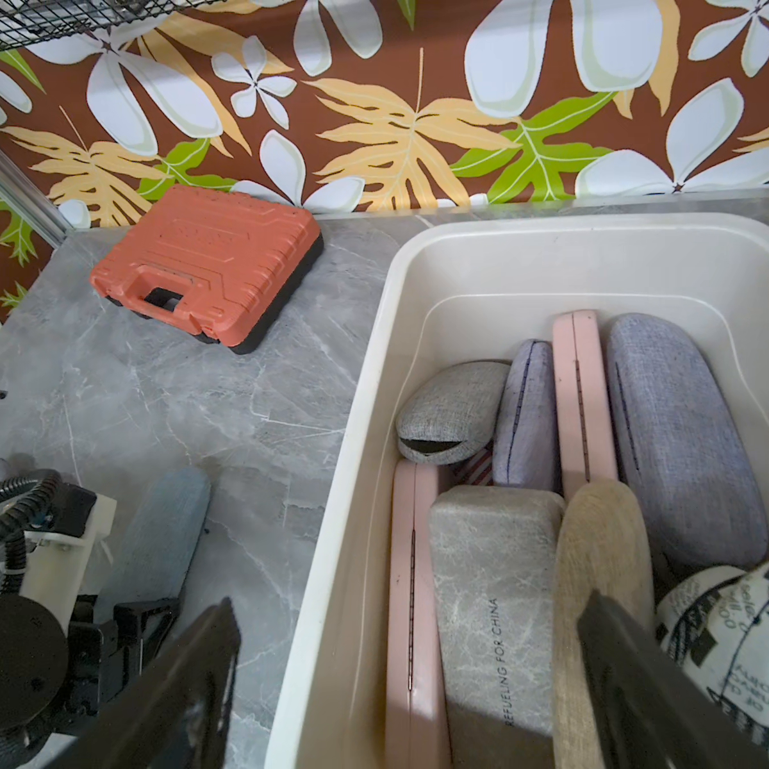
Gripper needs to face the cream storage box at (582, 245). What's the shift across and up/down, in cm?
The move is 11.7 cm to the right and 3.8 cm up.

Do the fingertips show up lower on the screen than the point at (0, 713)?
No.

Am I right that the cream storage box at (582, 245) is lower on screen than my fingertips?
No.

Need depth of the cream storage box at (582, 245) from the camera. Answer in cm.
27.6 cm or so.

